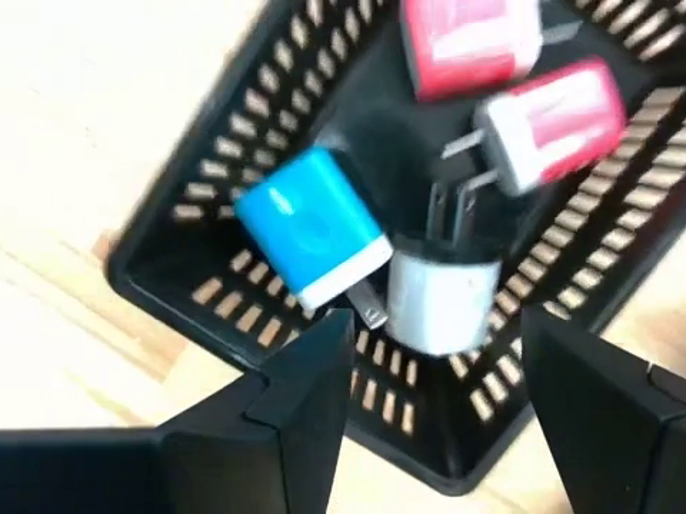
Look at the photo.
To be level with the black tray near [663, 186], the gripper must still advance 3 cm.
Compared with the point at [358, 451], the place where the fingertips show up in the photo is higher.
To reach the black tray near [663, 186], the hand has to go right.
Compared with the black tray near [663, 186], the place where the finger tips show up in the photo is lower.
